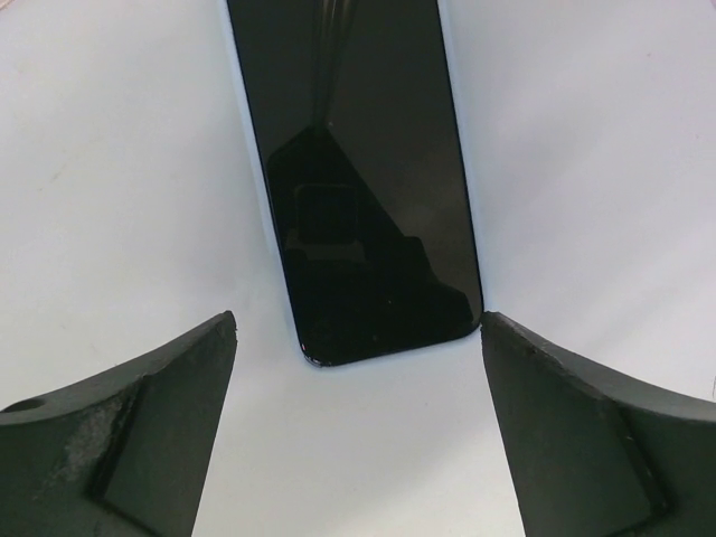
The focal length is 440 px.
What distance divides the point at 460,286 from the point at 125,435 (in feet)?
0.395

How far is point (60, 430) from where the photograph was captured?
2.54 inches

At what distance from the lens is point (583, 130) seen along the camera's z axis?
6.44 inches

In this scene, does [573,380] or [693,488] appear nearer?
[693,488]

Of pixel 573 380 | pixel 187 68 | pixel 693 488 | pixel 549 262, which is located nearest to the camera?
pixel 693 488

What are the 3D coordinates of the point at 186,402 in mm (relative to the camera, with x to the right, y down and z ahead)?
(-44, 33, 109)

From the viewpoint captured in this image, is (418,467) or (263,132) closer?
(263,132)

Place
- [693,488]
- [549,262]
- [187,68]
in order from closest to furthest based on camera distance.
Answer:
1. [693,488]
2. [187,68]
3. [549,262]

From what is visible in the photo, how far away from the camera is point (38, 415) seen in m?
0.067

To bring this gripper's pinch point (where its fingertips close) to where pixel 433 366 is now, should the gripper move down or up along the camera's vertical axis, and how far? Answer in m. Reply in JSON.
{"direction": "down", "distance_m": 0.019}

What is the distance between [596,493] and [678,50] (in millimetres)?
168

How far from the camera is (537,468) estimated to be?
10.3 cm

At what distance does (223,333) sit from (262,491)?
76 millimetres

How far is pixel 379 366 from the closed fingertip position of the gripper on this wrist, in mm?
29

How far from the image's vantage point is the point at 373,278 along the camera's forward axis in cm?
16.2

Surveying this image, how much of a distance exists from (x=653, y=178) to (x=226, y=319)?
168mm

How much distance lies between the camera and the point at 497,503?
18.1 cm

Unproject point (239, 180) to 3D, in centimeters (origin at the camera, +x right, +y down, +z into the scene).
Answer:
(-4.4, -3.3, 15.6)

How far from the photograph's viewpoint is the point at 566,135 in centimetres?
16.3

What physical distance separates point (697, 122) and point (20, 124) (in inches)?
9.69

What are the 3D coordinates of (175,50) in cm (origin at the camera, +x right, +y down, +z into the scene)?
(-6.4, -7.6, 14.8)

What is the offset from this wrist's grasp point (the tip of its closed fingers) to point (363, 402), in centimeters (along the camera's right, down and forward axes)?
(0.2, 3.3, 2.1)

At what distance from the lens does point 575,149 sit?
0.539 feet

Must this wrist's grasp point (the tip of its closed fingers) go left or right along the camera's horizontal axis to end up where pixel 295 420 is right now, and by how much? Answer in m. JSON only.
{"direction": "left", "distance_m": 0.024}

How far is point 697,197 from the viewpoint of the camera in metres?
0.171

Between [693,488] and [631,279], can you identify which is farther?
[631,279]

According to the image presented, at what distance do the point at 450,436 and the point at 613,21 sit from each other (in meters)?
0.169
